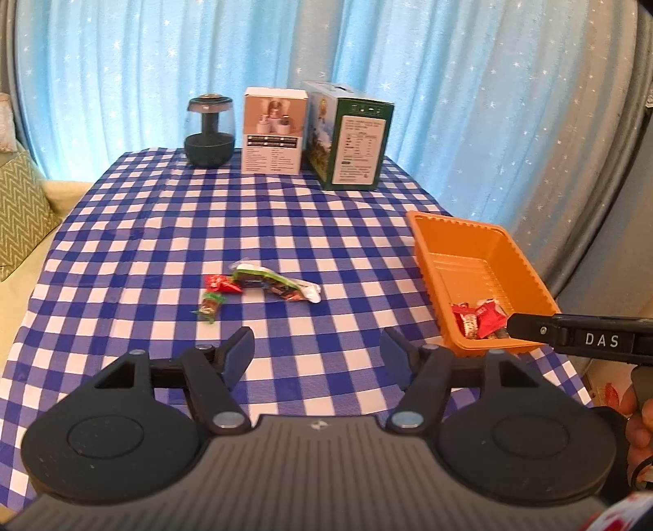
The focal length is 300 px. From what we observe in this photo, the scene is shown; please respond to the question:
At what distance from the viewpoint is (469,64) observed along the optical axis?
698 millimetres

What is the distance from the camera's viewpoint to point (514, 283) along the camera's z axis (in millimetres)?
435

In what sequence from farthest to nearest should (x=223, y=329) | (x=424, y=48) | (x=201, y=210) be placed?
(x=424, y=48) > (x=201, y=210) > (x=223, y=329)

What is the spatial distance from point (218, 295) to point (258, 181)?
33.5 centimetres

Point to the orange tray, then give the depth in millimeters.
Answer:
[482, 244], 505 millimeters

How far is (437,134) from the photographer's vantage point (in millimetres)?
870

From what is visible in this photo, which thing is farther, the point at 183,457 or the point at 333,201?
the point at 333,201

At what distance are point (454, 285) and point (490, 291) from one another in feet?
0.244

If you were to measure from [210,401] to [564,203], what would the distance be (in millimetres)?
1349

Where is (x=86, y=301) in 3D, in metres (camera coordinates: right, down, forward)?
(-0.311, 0.057, 0.320)

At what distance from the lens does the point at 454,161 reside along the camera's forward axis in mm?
916

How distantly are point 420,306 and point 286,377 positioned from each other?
21.6cm

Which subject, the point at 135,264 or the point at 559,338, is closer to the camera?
the point at 559,338

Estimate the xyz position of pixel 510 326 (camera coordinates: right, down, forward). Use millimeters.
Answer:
(145, 52, 194)

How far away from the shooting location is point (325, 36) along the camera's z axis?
2.096 ft

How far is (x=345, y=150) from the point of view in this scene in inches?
23.00

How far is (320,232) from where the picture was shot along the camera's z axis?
20.16 inches

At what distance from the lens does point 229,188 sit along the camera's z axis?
588 millimetres
